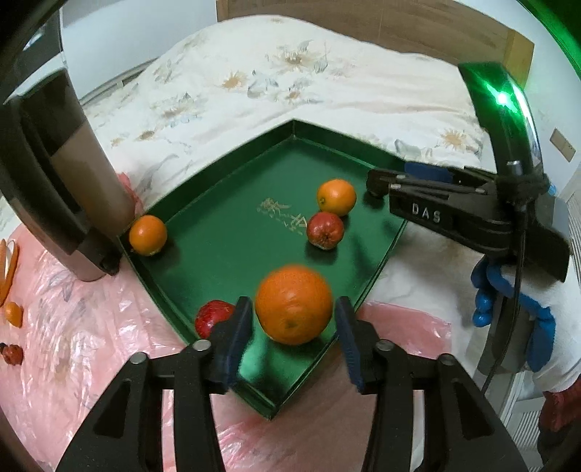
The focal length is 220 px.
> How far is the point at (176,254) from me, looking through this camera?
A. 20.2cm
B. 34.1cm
A
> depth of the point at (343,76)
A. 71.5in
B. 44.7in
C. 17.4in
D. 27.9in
C
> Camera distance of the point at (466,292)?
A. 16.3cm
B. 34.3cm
A
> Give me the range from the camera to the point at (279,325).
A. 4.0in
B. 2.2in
A
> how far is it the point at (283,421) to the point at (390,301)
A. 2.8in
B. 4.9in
B
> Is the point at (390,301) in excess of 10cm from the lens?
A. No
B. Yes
B
